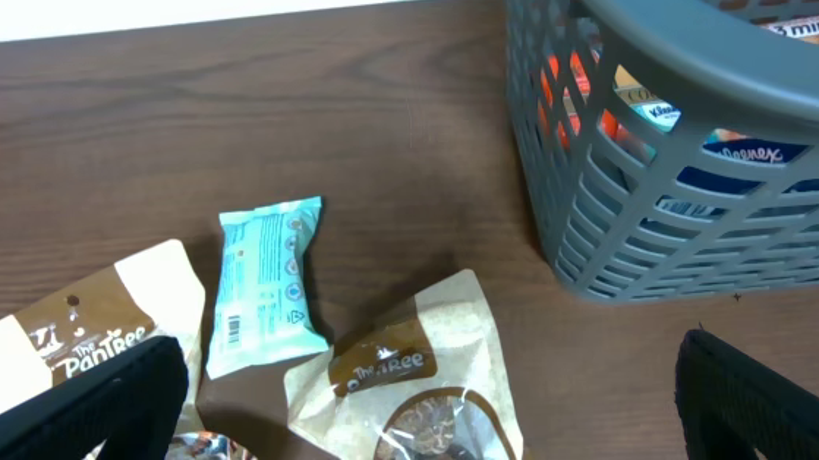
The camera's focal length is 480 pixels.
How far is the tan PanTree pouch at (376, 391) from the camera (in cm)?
31.4
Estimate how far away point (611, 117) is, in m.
0.182
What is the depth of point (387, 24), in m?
0.525
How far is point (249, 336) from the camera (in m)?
0.329
